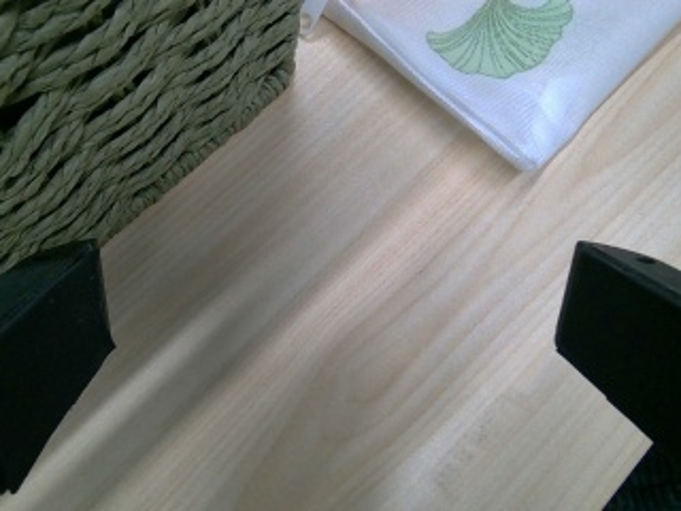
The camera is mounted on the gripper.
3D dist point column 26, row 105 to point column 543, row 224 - 14 centimetres
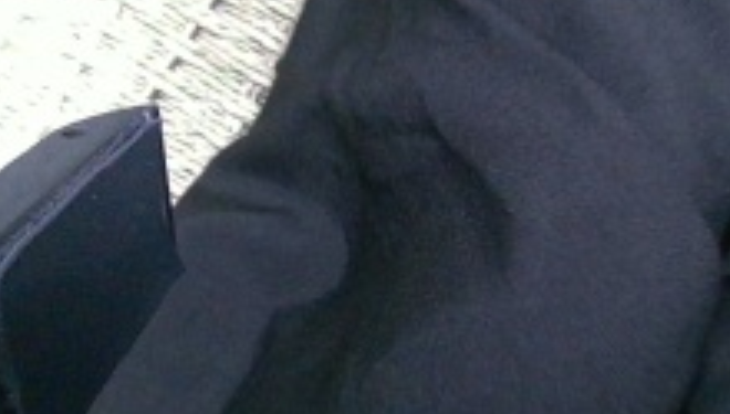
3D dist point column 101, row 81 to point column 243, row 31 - 4 centimetres
